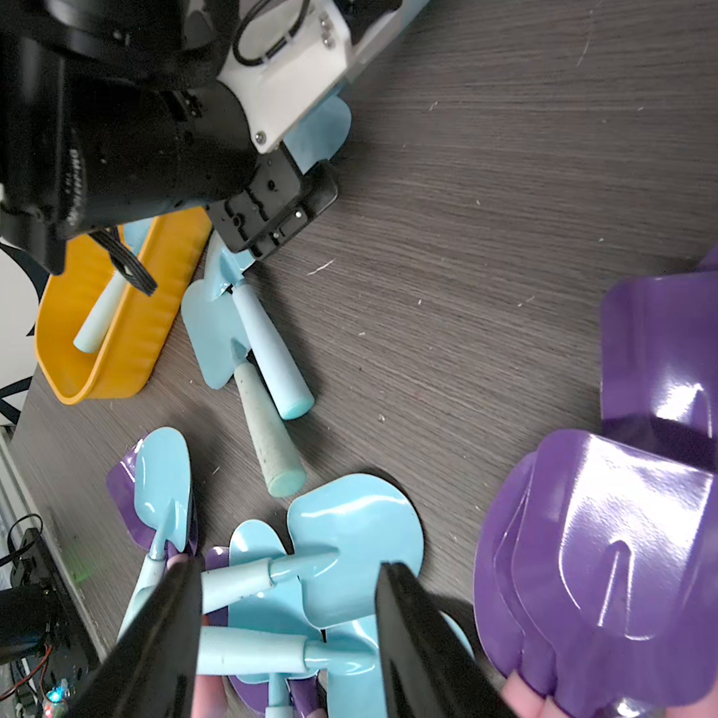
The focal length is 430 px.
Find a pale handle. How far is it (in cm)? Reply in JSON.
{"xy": [277, 454], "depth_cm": 26.9}
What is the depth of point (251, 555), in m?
0.289
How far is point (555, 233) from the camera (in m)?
0.224
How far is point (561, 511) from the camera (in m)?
0.177
